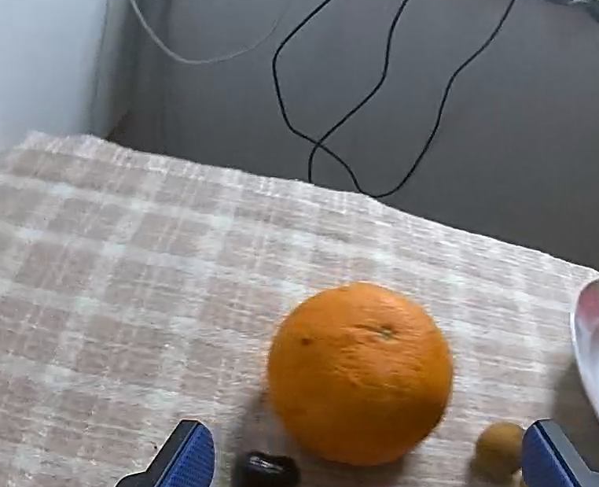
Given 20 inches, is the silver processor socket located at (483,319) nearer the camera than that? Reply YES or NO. I don't see a silver processor socket.
Kindly provide the distance between the point at (403,258) and the big orange located at (360,373). (Unit: inches) No need to be exact. roughly 5 inches
Where in the image do you see the checked cloth, and how far from the camera (in inches)? (64,286), 9 inches
Of the point at (412,156) and the point at (9,105), which sits deeper in the scene? the point at (412,156)
